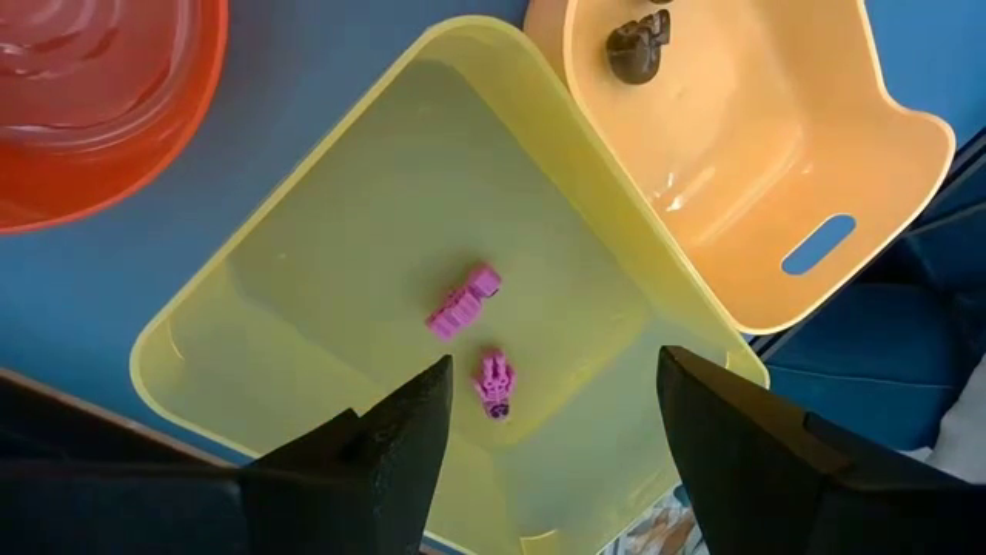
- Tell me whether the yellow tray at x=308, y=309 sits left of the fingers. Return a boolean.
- true
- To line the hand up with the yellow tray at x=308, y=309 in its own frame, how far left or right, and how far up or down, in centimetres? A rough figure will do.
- 8 centimetres left, 2 centimetres down
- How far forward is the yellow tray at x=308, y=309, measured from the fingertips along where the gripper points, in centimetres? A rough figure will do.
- 8 centimetres
